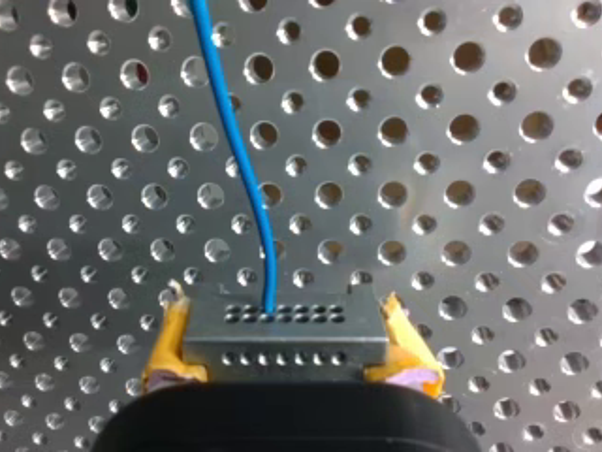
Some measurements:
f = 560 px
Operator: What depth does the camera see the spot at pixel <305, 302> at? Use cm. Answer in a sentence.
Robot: The z-distance from the camera to the spot at pixel <305, 302> is 12.5 centimeters.
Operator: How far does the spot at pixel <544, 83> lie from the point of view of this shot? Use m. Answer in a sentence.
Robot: The spot at pixel <544, 83> sits 0.165 meters from the camera.
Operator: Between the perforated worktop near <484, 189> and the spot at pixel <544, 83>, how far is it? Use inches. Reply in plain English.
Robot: Straight-line distance, the spot at pixel <544, 83> to the perforated worktop near <484, 189>: 1.3 inches.
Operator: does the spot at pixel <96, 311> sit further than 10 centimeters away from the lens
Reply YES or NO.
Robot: YES
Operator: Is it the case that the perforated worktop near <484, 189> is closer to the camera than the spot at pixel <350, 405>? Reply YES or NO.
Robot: NO
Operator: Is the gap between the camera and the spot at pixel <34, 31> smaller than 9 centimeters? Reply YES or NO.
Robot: NO
